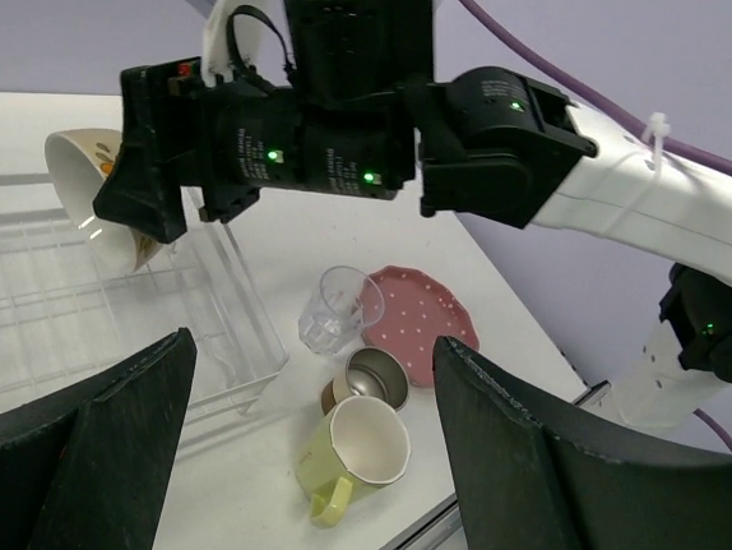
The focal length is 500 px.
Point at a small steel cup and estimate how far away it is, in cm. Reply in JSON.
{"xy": [373, 373], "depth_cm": 58.1}
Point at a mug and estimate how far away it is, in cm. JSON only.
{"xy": [357, 452], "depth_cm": 49.0}
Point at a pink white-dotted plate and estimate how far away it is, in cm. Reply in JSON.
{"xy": [424, 312], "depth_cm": 73.8}
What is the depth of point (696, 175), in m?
0.274
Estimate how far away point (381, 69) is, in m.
0.241
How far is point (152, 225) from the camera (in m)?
0.321
